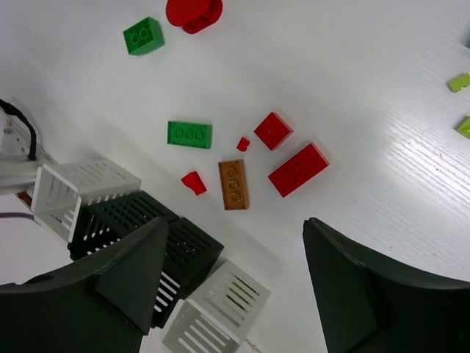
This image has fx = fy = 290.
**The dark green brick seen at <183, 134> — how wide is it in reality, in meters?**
0.031m.

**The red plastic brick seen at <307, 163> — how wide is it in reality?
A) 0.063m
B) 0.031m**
B)

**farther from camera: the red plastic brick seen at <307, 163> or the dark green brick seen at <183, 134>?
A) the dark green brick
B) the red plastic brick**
A)

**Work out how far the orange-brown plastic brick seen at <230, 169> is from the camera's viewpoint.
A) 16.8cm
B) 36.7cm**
B)

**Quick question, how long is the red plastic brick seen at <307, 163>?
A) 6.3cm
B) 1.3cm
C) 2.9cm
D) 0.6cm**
A)

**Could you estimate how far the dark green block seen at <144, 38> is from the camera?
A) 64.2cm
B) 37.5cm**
B)

